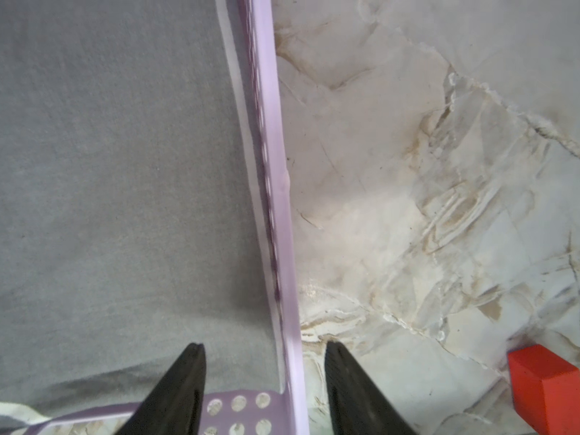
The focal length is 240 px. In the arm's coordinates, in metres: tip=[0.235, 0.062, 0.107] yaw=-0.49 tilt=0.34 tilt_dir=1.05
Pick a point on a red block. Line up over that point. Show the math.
Red block: at (545, 379)
Where the gripper would land: (267, 269)
Gap right in the picture ≈ 0.212 m
Gap up in the picture ≈ -0.074 m
Picture right, in the arm's axes = (cos(yaw), sin(yaw)) = (cos(-0.49), sin(-0.49)) = (0.882, -0.471)
Picture up, in the arm's axes = (-sin(yaw), cos(yaw)) = (0.471, 0.882)
Move = gap right * picture right + gap up * picture up = 0.212 * (0.882, -0.471) + (-0.074) * (0.471, 0.882) = (0.152, -0.165) m
Goal = tip + move = (0.235, 0.062) + (0.152, -0.165) = (0.387, -0.103) m
Length of the move = sqrt(0.152^2 + (-0.165)^2) = 0.224 m
Lined up before the move (within 0.02 m)? 0.224 >= 0.02, so no
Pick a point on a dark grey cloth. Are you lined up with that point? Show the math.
Dark grey cloth: at (91, 243)
Where the gripper would land: (267, 269)
Gap right in the picture ≈ -0.081 m
Gap up in the picture ≈ 0.036 m
Picture right, in the arm's axes = (cos(yaw), sin(yaw)) = (cos(-0.49), sin(-0.49)) = (0.882, -0.471)
Picture up, in the arm's axes = (-sin(yaw), cos(yaw)) = (0.471, 0.882)
Move = gap right * picture right + gap up * picture up = -0.081 * (0.882, -0.471) + 0.036 * (0.471, 0.882) = (-0.054, 0.070) m
Goal = tip + move = (0.235, 0.062) + (-0.054, 0.070) = (0.181, 0.132) m
Length of the move = sqrt((-0.054)^2 + 0.070^2) = 0.088 m
Lined up (within 0.02 m)? 0.088 >= 0.02, so no
